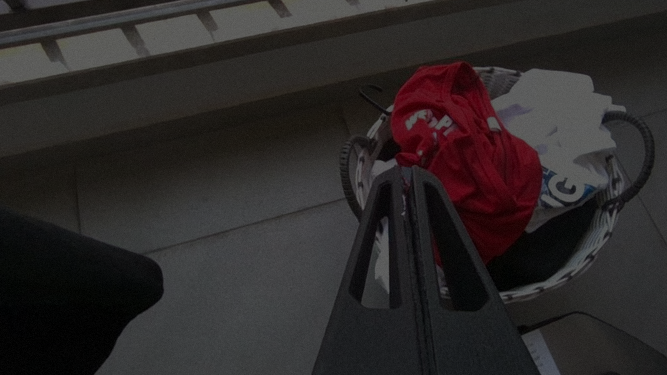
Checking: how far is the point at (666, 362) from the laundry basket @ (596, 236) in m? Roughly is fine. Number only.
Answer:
0.23
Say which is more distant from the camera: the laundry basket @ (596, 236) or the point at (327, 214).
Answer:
point at (327, 214)
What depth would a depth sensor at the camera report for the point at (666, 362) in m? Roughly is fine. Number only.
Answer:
0.58
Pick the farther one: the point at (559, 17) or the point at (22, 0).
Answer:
point at (559, 17)
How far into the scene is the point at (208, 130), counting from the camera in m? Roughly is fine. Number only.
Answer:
0.98
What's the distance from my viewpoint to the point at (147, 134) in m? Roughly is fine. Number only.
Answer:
0.94
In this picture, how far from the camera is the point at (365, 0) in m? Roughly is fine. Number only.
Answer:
0.78
